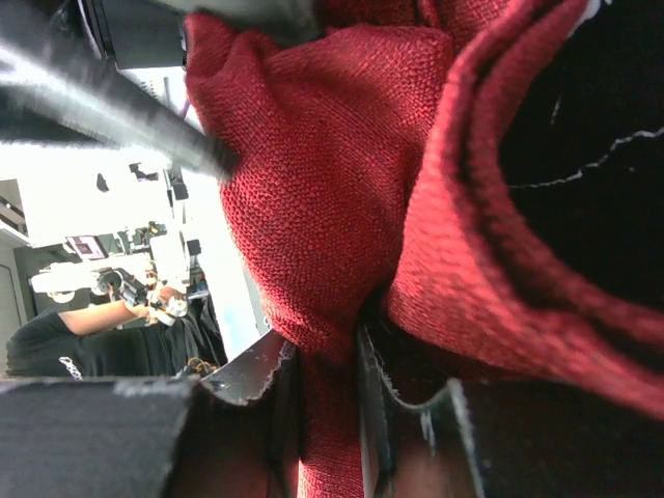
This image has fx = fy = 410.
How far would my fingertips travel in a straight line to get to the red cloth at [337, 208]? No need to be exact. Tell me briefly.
Distance from the fingertips to the red cloth: 6 cm.
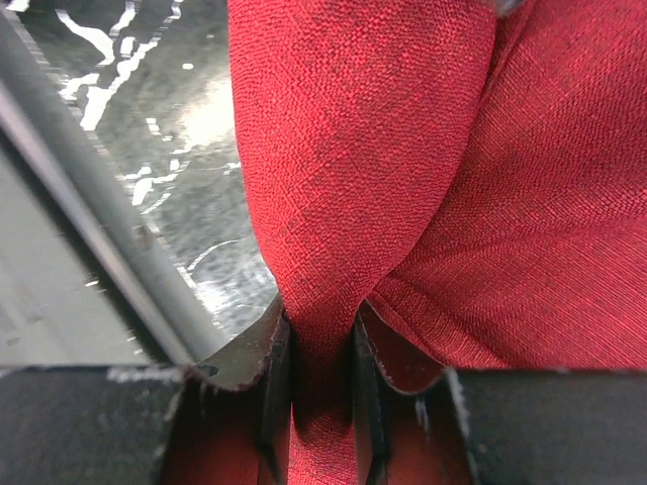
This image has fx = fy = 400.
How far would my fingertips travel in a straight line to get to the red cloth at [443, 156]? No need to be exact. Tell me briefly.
Distance from the fingertips to the red cloth: 7 cm.
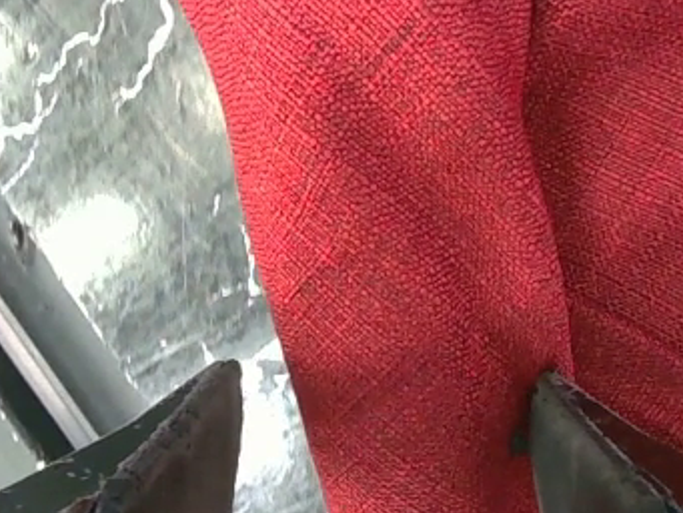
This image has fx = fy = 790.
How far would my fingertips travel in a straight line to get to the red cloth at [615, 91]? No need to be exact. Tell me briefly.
Distance from the fingertips to the red cloth: 7 cm.
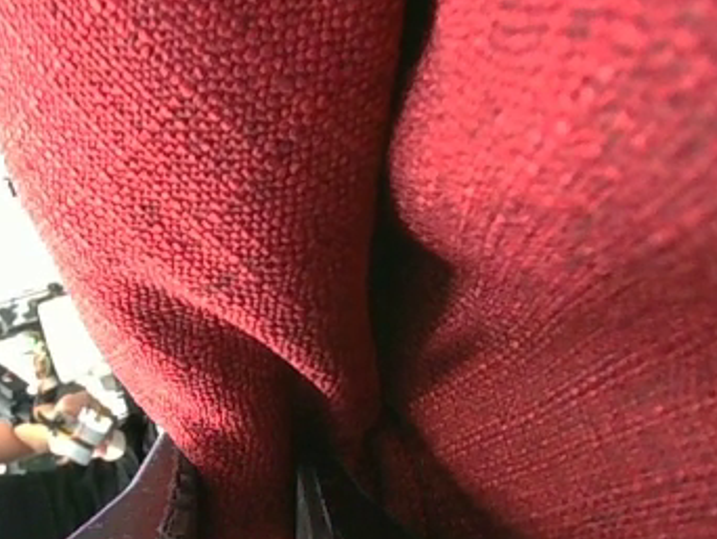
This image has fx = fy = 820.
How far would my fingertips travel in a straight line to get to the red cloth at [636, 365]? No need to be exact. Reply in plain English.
Distance from the fingertips to the red cloth at [636, 365]: 9 cm.
